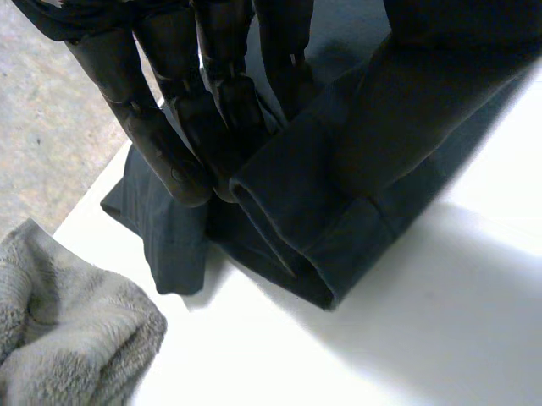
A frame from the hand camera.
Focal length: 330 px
Next, the distance between pixel x=8, y=112 and pixel x=37, y=110.
A: 3.7 centimetres B: 5.8 centimetres
-> A: 3.7 centimetres
What's the z-distance of pixel x=58, y=60 from the camera?
A: 51.4 centimetres B: 28.1 centimetres
-> A: 51.4 centimetres
Please tell me the depth of pixel x=104, y=156 as seen from the camera.
A: 58.5 centimetres B: 94.2 centimetres
-> A: 58.5 centimetres
